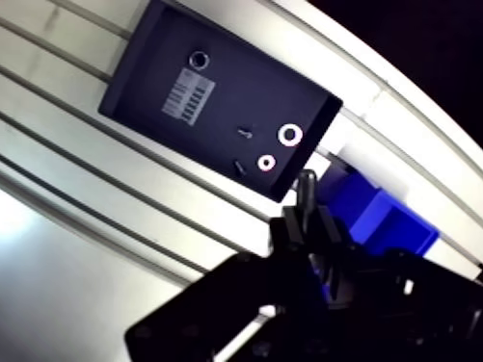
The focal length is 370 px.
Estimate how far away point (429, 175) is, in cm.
42.1
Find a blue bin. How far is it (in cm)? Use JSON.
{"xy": [386, 226], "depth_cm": 42.7}
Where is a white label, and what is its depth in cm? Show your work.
Position in the image: (193, 87)
Opposite edges: (177, 119), (199, 75)
Size in pixels = sqrt((199 - 177)**2 + (119 - 75)**2) = 49 px
True size ~ 5.0 cm
Depth = focal length * true size / size in pixels = 370 * 5.0 / 49 = 37.8 cm
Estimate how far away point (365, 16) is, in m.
1.102
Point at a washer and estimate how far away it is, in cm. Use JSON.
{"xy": [291, 142], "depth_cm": 38.1}
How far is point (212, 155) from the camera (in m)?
0.386
